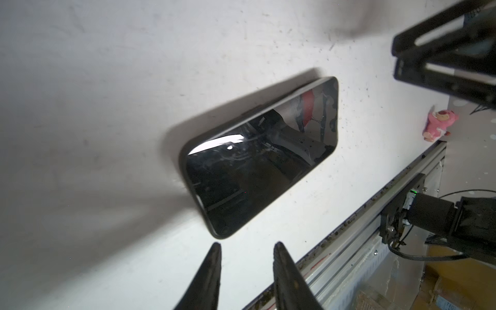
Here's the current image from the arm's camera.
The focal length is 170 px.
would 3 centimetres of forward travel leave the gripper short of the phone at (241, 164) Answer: yep
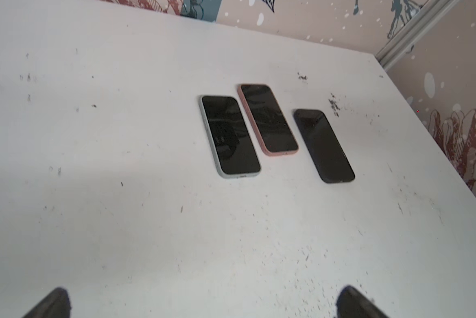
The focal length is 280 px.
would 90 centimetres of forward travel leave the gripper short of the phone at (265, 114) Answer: nope
